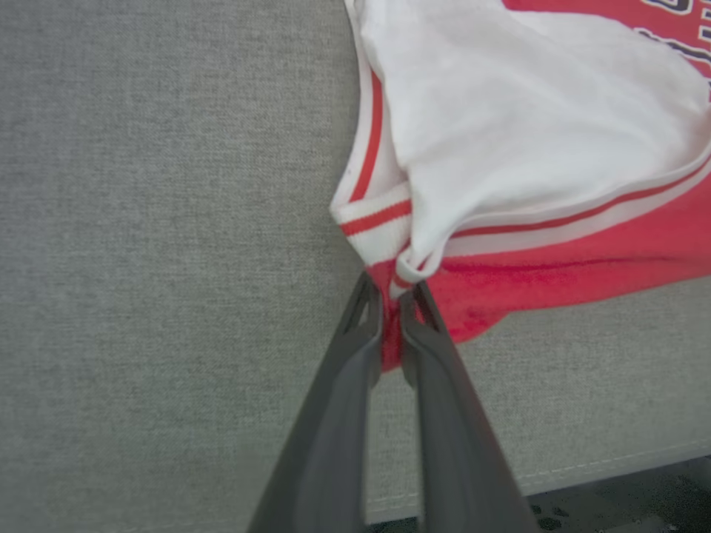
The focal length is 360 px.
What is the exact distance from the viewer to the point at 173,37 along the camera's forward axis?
0.441 ft

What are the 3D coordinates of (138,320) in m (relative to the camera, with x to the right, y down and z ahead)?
(-0.073, 0.018, 0.125)

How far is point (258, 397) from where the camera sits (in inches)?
5.13

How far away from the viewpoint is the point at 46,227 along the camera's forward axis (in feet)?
0.41

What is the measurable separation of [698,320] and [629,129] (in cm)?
9.4

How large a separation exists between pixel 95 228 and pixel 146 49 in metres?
0.07

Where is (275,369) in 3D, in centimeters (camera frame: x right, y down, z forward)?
(-2.8, 3.6, 13.1)

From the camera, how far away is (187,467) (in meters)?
0.13

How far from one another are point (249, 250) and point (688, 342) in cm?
19.4

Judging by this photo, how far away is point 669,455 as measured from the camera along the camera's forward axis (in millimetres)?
162

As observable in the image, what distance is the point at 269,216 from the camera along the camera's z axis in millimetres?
132

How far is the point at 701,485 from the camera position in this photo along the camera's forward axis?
0.37 metres

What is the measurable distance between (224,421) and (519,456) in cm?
11.6

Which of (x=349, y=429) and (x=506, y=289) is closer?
(x=349, y=429)

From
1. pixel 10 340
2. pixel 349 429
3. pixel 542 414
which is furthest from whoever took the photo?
pixel 542 414

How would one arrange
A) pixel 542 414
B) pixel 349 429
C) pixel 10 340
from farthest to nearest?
pixel 542 414, pixel 10 340, pixel 349 429

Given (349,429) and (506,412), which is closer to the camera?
(349,429)

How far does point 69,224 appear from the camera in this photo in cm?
12.5

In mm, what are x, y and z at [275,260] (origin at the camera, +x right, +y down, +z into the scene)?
(-28, -2, 131)

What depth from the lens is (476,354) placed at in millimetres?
140

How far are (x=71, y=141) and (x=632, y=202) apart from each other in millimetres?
215

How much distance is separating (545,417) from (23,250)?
0.660ft
